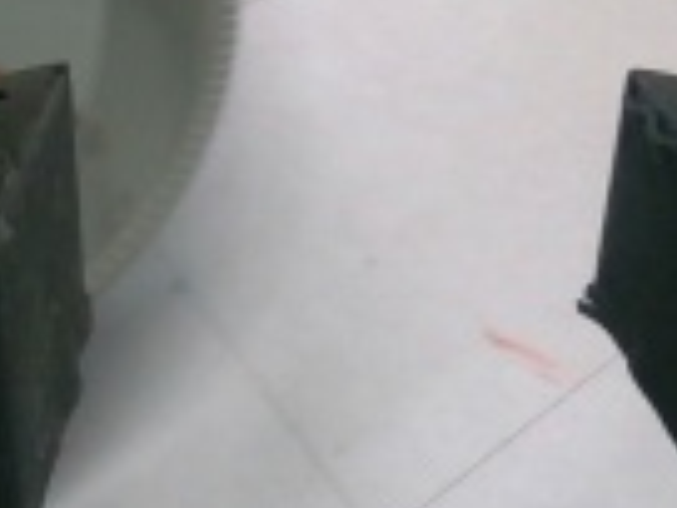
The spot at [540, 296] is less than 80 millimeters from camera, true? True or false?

False

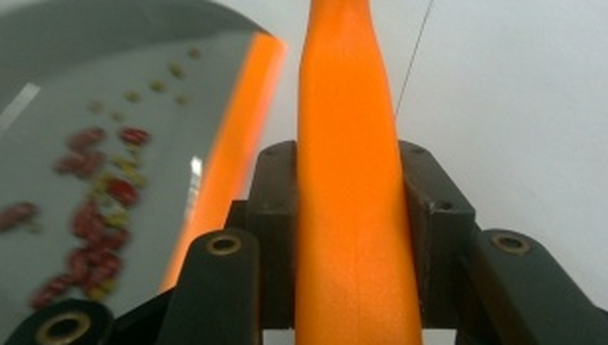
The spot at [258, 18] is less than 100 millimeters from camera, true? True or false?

False

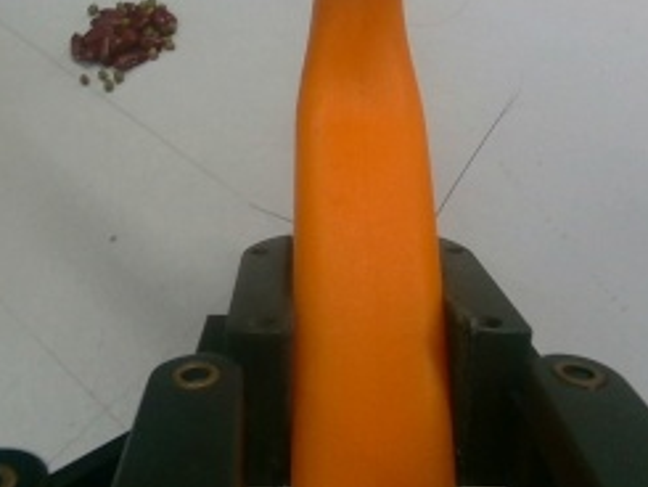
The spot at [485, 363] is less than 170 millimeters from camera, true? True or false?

True

